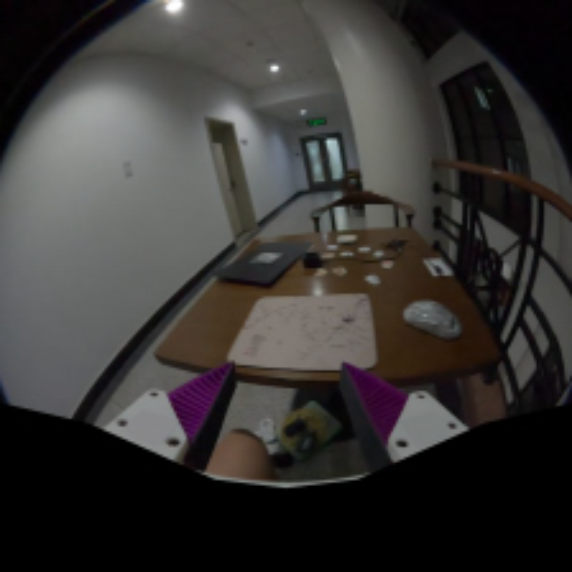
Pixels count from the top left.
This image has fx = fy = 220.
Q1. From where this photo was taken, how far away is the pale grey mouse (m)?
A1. The distance between the camera and the pale grey mouse comes out to 0.336 m.

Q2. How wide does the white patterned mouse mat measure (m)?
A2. The real-world width of the white patterned mouse mat is close to 0.268 m.

